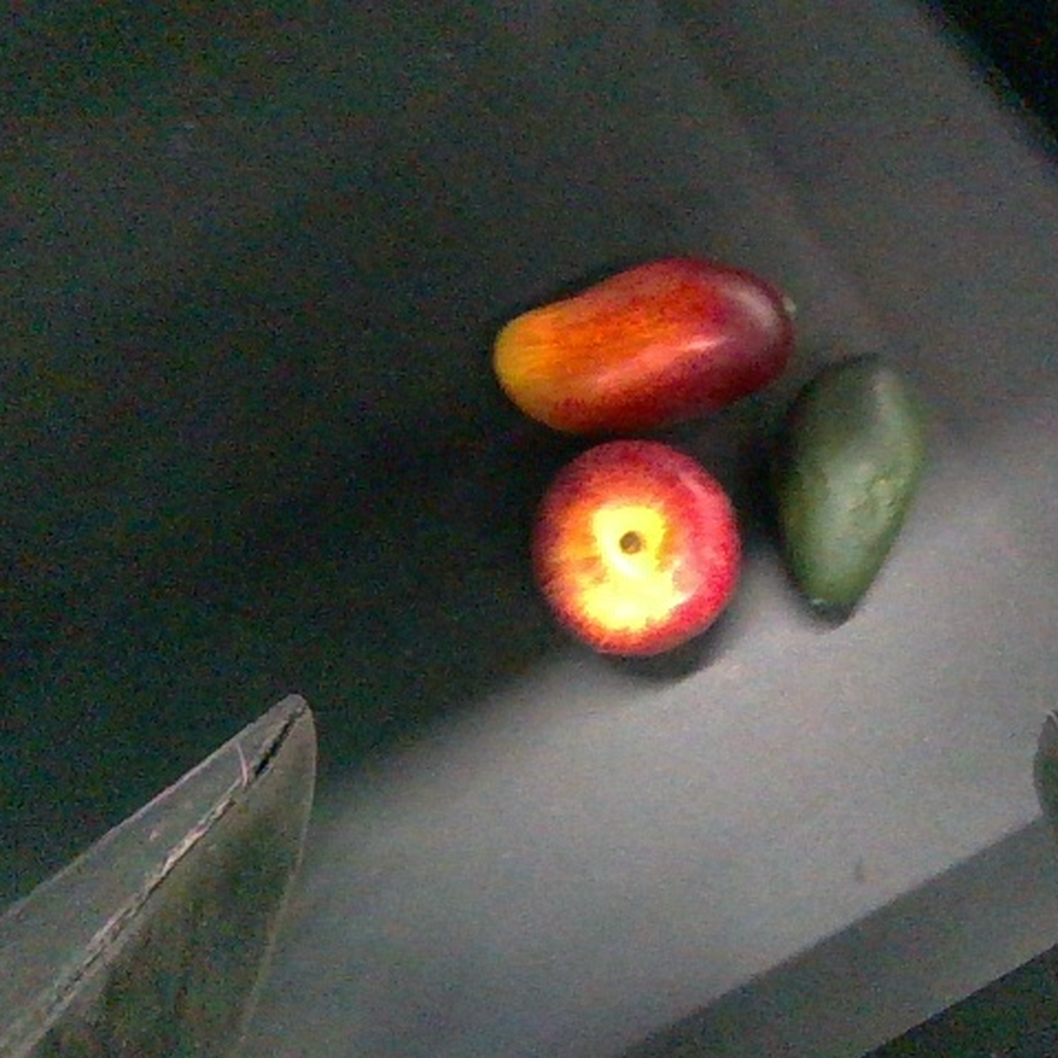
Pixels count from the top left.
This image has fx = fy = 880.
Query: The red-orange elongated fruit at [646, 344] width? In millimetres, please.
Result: 62 millimetres
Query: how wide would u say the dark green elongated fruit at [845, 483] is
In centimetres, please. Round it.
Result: roughly 5 centimetres
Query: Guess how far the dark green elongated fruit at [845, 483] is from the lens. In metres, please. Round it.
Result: That's 0.32 metres.
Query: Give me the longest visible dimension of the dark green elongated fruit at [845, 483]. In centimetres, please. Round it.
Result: I'd guess 9 centimetres.
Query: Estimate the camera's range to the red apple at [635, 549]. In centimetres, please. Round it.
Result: 30 centimetres, roughly.
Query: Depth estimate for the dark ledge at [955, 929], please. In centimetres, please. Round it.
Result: The camera is 32 centimetres from the dark ledge at [955, 929].
